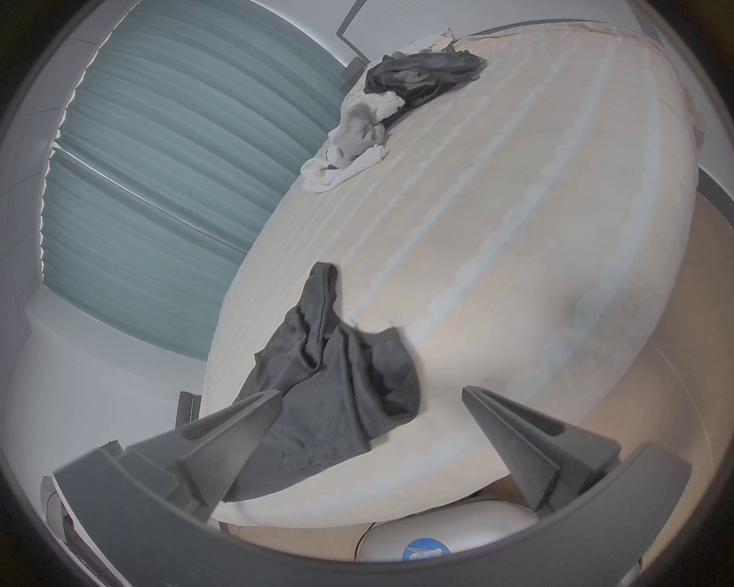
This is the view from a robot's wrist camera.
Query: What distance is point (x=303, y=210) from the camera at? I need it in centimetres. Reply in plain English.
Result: The scene depth at point (x=303, y=210) is 54.6 cm.
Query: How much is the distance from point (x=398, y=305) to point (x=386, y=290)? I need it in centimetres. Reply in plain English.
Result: From point (x=398, y=305) to point (x=386, y=290) it is 2.4 cm.
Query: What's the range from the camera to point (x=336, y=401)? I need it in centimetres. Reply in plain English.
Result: The camera is separated from point (x=336, y=401) by 15.3 cm.
